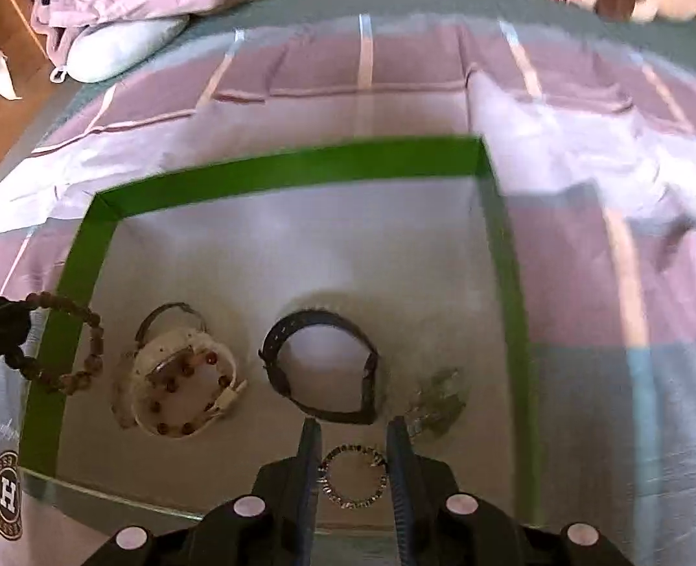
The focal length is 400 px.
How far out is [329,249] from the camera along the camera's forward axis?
27.4cm

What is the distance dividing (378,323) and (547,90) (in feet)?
1.046

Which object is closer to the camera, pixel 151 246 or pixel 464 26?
pixel 151 246

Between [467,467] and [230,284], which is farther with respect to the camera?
[230,284]

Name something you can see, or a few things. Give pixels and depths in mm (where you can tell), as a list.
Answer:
- brown bead bracelet (65, 347)
- small pale trinket (437, 402): 200 mm
- sparkly ring-shaped bracelet (353, 477)
- black band (324, 360)
- green-walled box (291, 169): 243 mm

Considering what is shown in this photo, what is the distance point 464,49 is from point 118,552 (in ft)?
1.656

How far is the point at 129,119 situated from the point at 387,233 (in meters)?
0.410

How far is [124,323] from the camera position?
0.898 ft

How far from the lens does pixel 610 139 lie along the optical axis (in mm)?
302

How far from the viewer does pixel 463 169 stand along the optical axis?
9.21 inches

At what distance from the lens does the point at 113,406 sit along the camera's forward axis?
0.787 feet

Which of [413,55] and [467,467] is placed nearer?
[467,467]

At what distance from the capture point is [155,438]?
0.224m

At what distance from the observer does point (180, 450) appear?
0.218 m

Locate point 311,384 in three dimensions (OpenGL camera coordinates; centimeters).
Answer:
(-2.2, -5.9, -22.8)

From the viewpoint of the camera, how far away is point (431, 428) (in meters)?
0.201

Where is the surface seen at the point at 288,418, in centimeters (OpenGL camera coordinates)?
(-3.5, -7.8, -22.0)

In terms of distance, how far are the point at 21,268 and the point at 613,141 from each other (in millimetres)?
632
